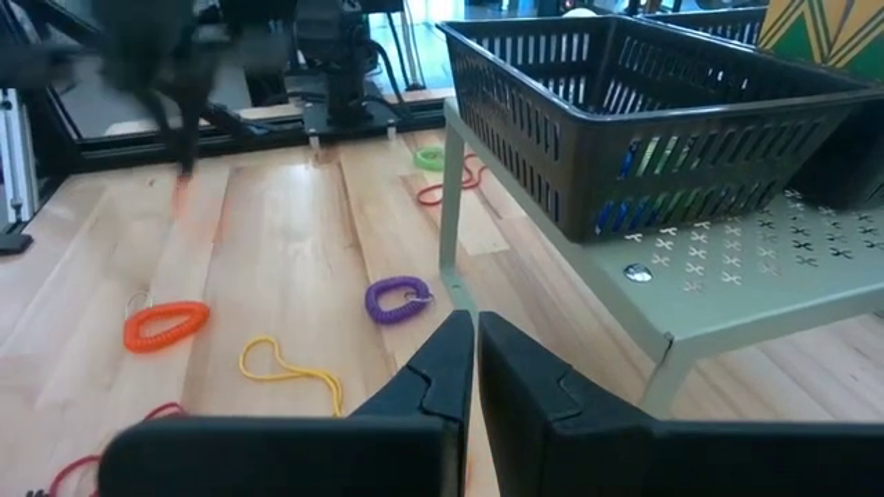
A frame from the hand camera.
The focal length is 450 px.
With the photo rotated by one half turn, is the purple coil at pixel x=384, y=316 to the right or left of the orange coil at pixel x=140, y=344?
left
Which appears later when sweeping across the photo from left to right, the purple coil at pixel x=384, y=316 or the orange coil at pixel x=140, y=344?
the purple coil
